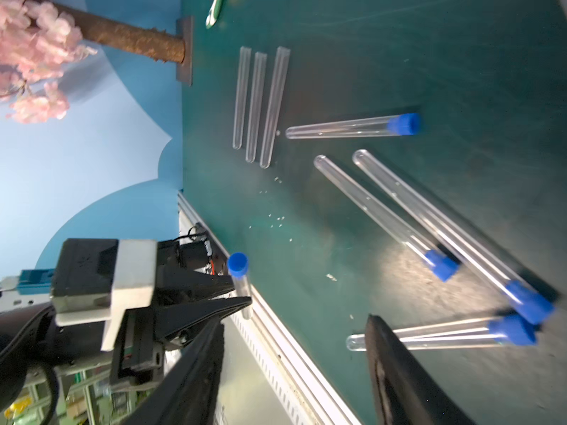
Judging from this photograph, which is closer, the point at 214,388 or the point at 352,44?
the point at 214,388

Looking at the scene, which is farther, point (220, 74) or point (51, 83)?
point (51, 83)

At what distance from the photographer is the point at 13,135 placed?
548mm

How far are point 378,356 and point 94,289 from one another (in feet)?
0.454

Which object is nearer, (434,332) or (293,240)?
(434,332)

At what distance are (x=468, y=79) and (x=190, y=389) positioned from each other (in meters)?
0.216

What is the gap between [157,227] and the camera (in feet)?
2.642

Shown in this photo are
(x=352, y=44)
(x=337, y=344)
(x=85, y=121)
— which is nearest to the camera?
(x=352, y=44)

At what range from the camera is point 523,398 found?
15.5 centimetres

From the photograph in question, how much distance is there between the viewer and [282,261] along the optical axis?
1.154 feet

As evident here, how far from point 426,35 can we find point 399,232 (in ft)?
0.470

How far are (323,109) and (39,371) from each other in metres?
0.328

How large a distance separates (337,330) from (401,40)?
27.6 cm

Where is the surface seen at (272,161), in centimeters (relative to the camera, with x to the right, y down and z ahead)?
(-1.6, -7.0, 34.4)

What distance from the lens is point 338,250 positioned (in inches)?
10.40

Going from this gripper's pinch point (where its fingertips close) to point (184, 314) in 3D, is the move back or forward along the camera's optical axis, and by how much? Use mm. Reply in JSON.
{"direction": "forward", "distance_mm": 101}

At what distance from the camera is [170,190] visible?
0.782 metres

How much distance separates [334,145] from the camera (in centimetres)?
24.9

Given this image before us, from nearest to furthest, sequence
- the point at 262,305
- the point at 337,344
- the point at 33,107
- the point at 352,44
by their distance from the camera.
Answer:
the point at 352,44, the point at 337,344, the point at 262,305, the point at 33,107

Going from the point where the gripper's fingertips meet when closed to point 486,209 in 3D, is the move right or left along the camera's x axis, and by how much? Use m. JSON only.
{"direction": "right", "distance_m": 0.131}

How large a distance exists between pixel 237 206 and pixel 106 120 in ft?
1.533

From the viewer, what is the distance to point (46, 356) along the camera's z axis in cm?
19.2

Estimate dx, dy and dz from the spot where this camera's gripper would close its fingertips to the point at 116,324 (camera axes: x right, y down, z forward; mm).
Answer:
(-110, 21, 62)

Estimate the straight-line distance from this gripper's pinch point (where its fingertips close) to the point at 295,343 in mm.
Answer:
282

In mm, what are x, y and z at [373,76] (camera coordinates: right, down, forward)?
(80, -113, 204)

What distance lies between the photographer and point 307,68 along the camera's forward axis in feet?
0.870

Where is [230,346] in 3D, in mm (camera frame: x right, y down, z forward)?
(-118, 275, 550)
